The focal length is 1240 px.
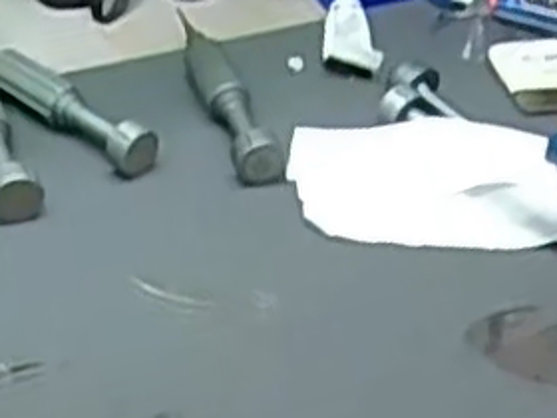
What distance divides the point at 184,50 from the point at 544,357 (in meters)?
0.19

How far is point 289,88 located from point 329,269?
102 millimetres

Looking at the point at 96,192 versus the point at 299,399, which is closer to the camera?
the point at 299,399

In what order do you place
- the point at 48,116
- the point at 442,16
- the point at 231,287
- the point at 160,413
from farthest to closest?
the point at 442,16 → the point at 48,116 → the point at 231,287 → the point at 160,413

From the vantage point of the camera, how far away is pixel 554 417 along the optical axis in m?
0.34

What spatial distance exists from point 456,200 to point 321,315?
70 millimetres

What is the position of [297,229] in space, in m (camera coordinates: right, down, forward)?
(0.006, 0.007, 0.398)

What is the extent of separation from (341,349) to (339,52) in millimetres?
159

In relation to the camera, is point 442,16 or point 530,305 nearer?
point 530,305

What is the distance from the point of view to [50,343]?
349 millimetres

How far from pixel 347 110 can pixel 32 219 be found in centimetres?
12.3

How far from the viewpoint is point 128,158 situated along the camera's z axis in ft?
1.34

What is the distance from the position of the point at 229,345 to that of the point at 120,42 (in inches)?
6.72

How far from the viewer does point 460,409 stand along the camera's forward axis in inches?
13.48

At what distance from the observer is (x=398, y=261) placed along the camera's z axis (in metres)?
0.39

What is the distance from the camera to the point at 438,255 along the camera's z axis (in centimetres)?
39.3

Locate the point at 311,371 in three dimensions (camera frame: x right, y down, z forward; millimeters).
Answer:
(9, 46, 351)

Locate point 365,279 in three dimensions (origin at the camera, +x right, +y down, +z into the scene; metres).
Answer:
(0.026, 0.022, 0.383)

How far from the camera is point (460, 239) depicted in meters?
0.40

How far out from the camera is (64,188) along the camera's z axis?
404 mm

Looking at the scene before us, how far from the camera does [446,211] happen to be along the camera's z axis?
406 mm

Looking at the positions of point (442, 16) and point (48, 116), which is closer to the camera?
point (48, 116)

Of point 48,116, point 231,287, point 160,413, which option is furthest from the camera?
point 48,116
